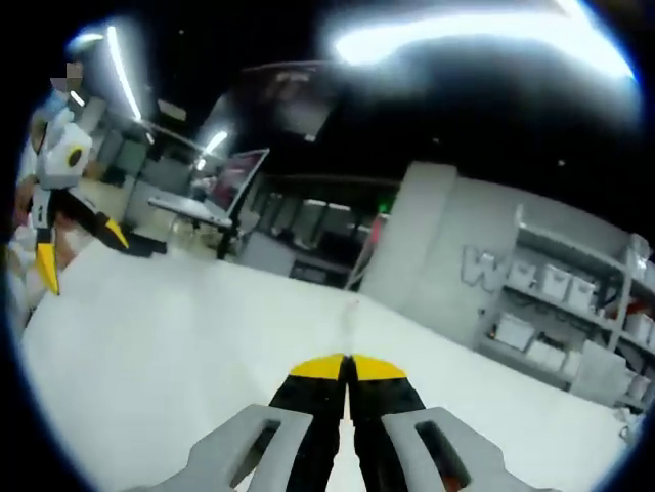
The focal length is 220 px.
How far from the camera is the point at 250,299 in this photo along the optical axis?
0.473 meters

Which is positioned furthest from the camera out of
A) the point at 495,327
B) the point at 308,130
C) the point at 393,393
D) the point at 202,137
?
the point at 202,137

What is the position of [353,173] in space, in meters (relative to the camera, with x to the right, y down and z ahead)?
(0.231, -1.698, 4.320)

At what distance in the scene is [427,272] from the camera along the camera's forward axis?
119.08 inches

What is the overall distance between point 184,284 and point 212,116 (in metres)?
0.743

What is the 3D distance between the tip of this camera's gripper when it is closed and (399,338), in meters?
0.590

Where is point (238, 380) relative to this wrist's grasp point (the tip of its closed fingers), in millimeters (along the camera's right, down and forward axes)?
(-134, 94, 76)

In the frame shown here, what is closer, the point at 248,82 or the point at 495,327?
the point at 248,82

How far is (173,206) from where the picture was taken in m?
0.444

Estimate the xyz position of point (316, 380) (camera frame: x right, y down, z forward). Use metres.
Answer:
(-0.011, 0.054, 0.081)

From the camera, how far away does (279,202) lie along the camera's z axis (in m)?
5.139

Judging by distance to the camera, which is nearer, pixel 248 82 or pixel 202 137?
pixel 248 82

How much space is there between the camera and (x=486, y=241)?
2675 millimetres

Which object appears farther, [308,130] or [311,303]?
[311,303]

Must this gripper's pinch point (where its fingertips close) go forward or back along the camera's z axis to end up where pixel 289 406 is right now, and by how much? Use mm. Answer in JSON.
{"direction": "back", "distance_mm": 66}

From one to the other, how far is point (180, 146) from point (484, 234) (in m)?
6.105

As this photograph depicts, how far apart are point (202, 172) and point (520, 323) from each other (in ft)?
20.766

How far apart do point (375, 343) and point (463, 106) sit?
2.817 meters

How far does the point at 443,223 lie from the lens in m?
3.020

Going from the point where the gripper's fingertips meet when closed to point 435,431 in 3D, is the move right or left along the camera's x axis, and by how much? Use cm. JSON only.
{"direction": "right", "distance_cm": 1.7}

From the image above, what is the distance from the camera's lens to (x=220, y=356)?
0.751 ft

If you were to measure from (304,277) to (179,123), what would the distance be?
4528 millimetres

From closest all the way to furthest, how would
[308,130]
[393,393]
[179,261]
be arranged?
1. [393,393]
2. [179,261]
3. [308,130]

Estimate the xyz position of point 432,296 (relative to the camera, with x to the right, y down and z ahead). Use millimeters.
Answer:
(1297, 604, 2909)

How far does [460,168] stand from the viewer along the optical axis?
9.842 feet

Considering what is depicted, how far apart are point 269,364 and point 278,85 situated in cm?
82.9

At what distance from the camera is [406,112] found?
2433mm
